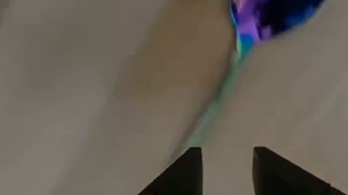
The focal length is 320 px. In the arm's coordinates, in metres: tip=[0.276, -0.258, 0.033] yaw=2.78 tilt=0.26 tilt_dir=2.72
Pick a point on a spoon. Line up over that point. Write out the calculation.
Spoon: at (277, 2)
Going straight down, the gripper lands at: (200, 121)
Offset right in the picture ≈ 0.026 m
Offset up in the picture ≈ 0.052 m
Picture right, in the arm's axes = (cos(yaw), sin(yaw)) = (cos(2.78), sin(2.78)) = (-0.935, 0.354)
Picture up, in the arm's axes = (-sin(yaw), cos(yaw)) = (-0.354, -0.935)
Move = offset right × picture right + offset up × picture up = 0.026 × (-0.935, 0.354) + 0.052 × (-0.354, -0.935) = (-0.043, -0.039) m
Target = tip + move = (0.276, -0.258) + (-0.043, -0.039) = (0.233, -0.297) m
Length of the move = √((-0.043)² + (-0.039)²) = 0.058 m
Lined up already (within 0.02 m)? 0.058 ≥ 0.02, so no
